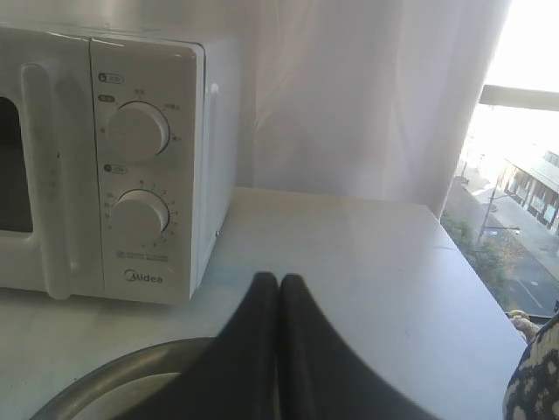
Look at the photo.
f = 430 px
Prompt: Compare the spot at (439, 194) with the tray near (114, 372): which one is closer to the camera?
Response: The tray near (114, 372)

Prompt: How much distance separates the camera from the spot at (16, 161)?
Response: Roughly 14.7 in

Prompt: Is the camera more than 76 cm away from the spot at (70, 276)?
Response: No

